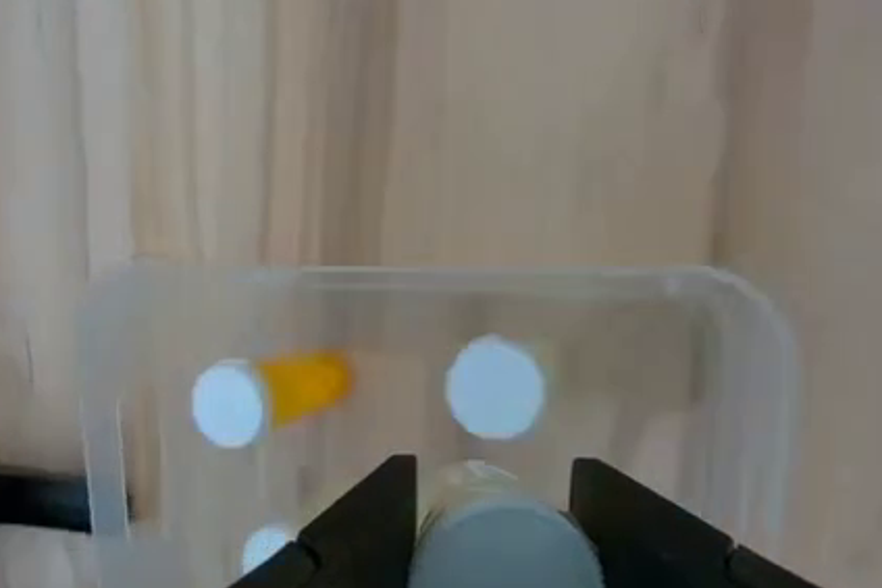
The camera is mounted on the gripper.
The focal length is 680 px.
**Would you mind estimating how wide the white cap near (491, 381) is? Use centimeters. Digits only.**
2.7

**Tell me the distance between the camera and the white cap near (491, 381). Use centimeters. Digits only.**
17.8

